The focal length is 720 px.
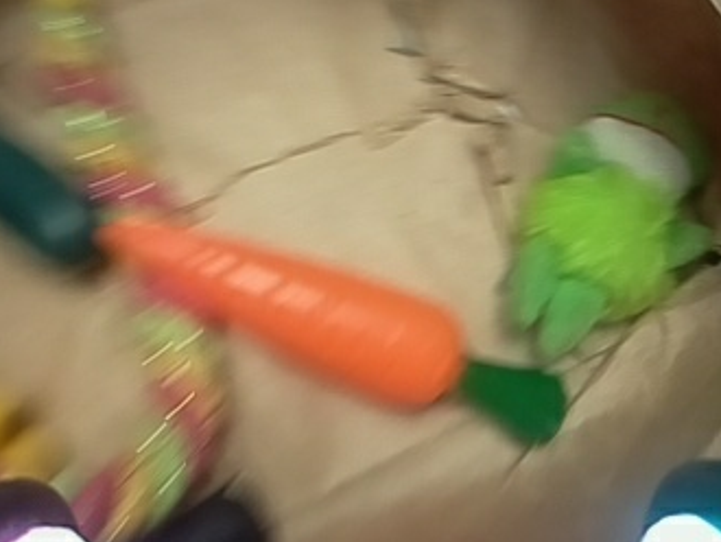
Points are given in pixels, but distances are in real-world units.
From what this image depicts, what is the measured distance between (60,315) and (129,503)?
5.9cm

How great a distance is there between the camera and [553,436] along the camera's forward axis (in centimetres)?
20.9

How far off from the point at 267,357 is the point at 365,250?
0.147 ft

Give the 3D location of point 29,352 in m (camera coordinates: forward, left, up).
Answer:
(0.207, 0.097, -0.024)

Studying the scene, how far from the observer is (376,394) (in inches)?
7.85

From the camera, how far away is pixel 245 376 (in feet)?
0.69

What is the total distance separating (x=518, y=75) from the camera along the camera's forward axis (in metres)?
0.23

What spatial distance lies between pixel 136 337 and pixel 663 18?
0.622 feet

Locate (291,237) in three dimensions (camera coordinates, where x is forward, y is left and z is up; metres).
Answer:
(0.222, 0.021, 0.010)

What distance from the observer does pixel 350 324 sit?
0.19 metres

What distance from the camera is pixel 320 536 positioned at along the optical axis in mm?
211

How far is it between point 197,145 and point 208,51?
31 millimetres

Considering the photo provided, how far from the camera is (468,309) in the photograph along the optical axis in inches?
8.84

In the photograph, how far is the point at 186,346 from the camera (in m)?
0.20

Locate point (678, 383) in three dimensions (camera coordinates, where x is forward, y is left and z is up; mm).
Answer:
(204, -90, -32)

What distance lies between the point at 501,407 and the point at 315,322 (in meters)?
0.06

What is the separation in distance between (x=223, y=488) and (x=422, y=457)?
59mm

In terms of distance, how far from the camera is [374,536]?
21.2 cm
